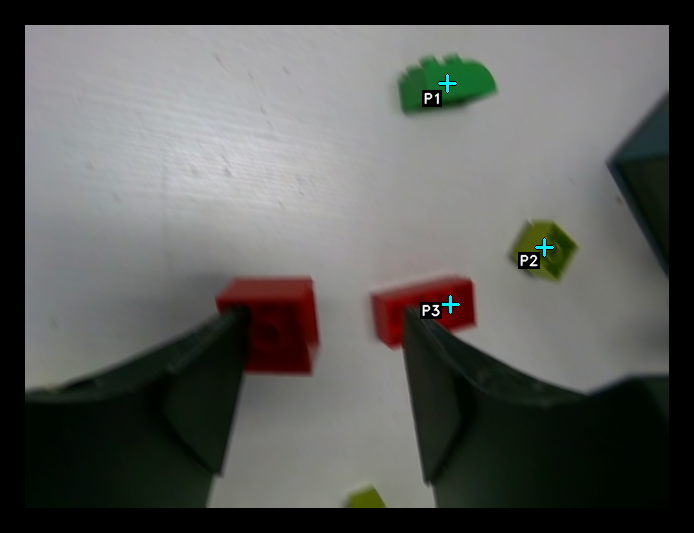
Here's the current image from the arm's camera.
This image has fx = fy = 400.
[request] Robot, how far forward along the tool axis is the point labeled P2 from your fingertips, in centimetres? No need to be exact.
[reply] 11
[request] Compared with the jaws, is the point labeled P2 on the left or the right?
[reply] right
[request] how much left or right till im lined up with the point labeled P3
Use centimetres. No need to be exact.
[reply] 8 to the right
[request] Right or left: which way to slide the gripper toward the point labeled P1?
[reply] right
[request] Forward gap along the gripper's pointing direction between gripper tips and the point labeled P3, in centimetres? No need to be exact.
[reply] 6
